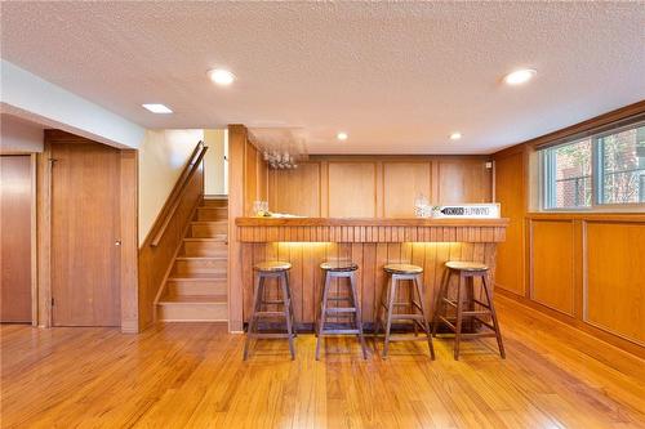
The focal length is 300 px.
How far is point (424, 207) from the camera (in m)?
2.746
